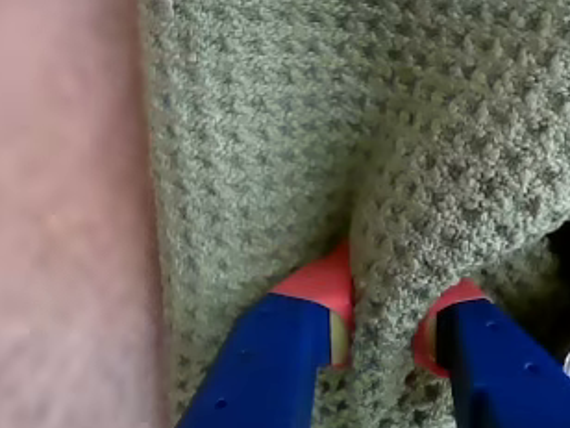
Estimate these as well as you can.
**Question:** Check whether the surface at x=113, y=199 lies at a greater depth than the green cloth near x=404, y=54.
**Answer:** Yes

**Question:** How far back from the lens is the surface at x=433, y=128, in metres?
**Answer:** 0.183 metres

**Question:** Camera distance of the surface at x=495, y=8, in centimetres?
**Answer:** 17.7 centimetres

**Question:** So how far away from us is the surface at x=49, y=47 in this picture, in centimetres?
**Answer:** 21.7 centimetres

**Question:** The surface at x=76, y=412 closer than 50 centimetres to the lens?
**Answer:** Yes

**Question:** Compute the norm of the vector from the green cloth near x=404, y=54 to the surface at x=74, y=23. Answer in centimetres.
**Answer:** 6.4 centimetres

